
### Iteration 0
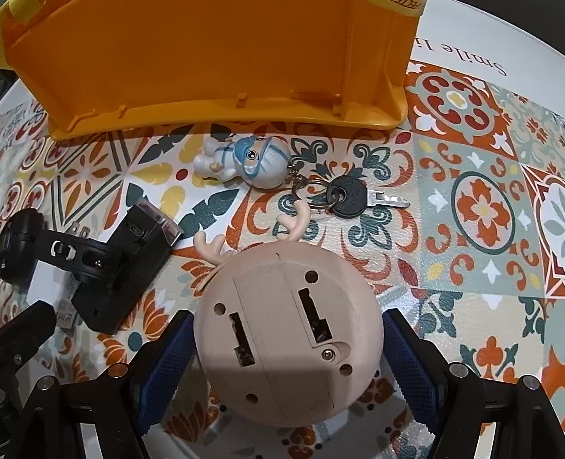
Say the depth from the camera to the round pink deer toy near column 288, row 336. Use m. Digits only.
0.087
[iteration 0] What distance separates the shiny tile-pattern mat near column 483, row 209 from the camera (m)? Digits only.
0.135
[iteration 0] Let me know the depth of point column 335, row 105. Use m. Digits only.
0.145

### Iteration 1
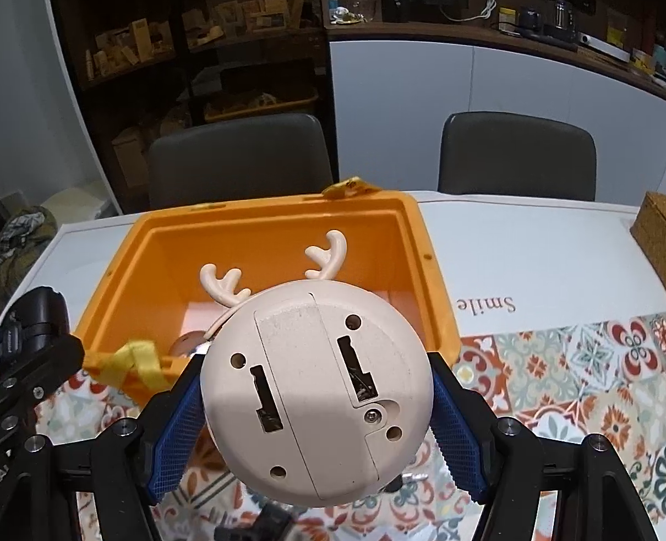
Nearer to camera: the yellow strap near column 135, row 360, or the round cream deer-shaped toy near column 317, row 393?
round cream deer-shaped toy
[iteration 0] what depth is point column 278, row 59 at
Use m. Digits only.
0.128
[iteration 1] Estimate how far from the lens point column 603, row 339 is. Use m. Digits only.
0.338
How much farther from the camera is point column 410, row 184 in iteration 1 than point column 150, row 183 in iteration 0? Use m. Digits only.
0.854
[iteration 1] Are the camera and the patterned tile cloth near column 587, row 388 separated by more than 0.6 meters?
No.
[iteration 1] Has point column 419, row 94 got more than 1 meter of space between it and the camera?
No.
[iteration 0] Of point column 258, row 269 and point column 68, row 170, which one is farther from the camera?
point column 68, row 170
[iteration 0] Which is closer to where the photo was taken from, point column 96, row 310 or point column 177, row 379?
point column 177, row 379
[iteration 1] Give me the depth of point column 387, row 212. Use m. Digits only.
0.323
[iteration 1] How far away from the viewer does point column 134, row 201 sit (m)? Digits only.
1.147
